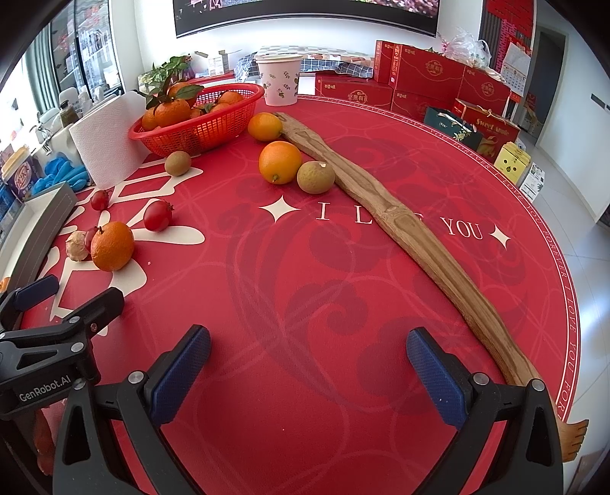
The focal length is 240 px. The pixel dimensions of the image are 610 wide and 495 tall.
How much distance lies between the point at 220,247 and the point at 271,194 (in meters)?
0.059

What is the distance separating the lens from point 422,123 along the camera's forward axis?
288mm

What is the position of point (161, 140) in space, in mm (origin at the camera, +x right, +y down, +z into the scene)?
(-144, -119, 177)

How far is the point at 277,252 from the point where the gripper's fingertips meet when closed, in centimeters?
4.8

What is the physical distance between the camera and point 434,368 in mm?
76

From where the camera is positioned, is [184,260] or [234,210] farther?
[234,210]

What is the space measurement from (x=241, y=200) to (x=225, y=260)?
0.056 m

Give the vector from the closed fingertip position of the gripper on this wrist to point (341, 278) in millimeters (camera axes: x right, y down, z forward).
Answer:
(18, -26, 3)

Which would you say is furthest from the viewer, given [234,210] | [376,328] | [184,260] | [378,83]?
[378,83]

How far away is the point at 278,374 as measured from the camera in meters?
0.102

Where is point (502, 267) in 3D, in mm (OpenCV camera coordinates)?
(152, 5, 137)

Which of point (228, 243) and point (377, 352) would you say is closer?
point (377, 352)

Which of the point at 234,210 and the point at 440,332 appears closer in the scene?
the point at 440,332

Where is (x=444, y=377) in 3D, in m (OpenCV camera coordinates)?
(0.050, 0.043, 0.068)

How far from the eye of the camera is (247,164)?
0.202 metres

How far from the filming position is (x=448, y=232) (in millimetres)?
155

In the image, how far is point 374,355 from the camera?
0.351 ft

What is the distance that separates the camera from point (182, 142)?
0.612 ft

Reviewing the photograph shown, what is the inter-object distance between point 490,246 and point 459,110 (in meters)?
1.256

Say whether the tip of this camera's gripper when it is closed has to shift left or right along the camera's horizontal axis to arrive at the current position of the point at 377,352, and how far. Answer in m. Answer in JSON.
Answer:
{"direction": "right", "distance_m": 0.034}

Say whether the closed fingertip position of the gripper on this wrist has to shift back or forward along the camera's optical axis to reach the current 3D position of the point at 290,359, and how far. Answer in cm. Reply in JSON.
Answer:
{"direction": "back", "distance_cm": 2.3}

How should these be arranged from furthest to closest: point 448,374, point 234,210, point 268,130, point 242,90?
point 242,90
point 268,130
point 234,210
point 448,374

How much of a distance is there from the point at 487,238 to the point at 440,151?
0.143 meters

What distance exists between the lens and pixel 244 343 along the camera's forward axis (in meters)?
0.111

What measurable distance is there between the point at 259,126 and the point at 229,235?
0.132 m

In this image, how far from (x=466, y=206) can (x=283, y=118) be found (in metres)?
0.226

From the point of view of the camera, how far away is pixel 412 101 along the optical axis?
973mm
